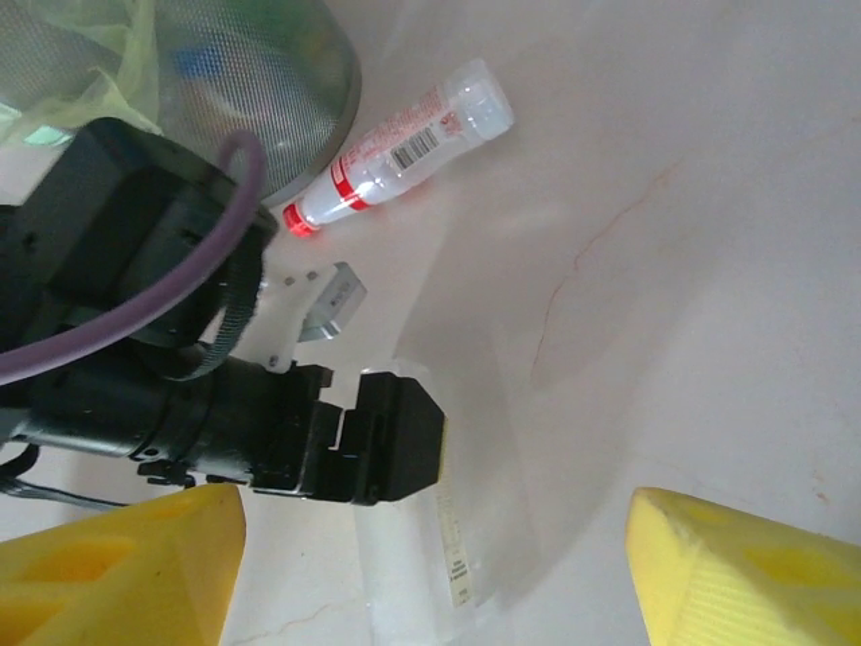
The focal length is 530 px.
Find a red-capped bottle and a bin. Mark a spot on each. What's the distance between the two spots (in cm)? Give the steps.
Red-capped bottle: pixel (405, 140), depth: about 38.4 cm
Bin: pixel (257, 82), depth: about 38.0 cm
Offset in the image plane: about 11.5 cm
Depth offset = 38.4 - 38.0 = 0.4 cm
Straight-line distance = sqrt(offset in the image plane^2 + depth offset^2) = sqrt(11.5^2 + 0.4^2) = 11.5 cm
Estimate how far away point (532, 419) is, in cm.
35.4
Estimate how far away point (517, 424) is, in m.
0.357
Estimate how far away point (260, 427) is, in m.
0.242
